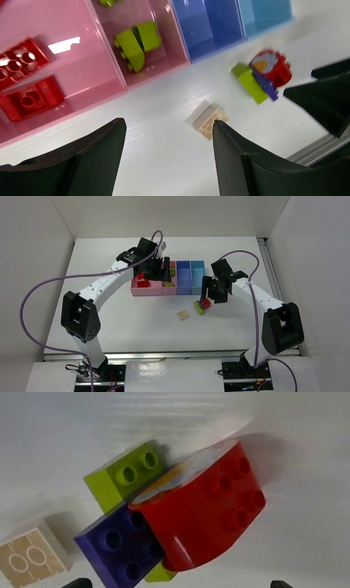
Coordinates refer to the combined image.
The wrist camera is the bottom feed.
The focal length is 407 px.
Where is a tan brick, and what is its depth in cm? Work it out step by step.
Position in the image: (28, 556)
Endpoints: (17, 535), (42, 579)
Apparent size = √((42 - 17)² + (579 - 535)²) = 51 px
True size ≈ 3.1 cm
Distance from the camera = focal length · true size / apparent size = 407 · 3.1 / 51 = 24.7 cm
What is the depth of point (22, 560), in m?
0.242
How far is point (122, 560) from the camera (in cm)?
17.0
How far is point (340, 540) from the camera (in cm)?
20.5
